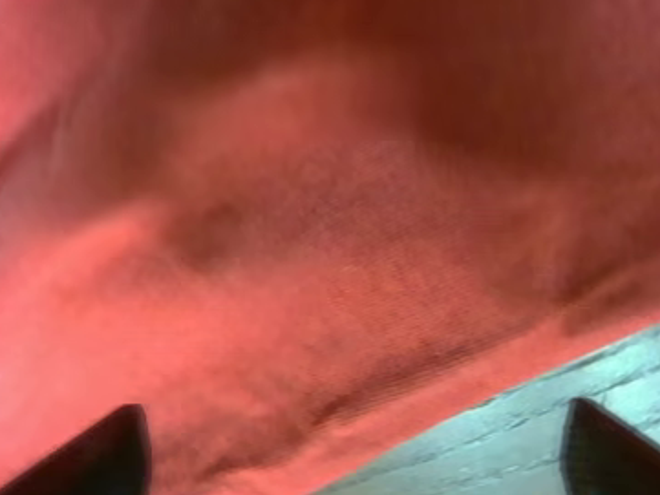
Determine the left-right offset of the red cloth at (260, 170) from the fingertips. Measure in cm. Leave out the unit. Count right as positive.
Answer:
-1.9
In gripper-forward terms, how far away is the red cloth at (260, 170) from the tips, in cm? Leave out the unit.
Answer:
4.3
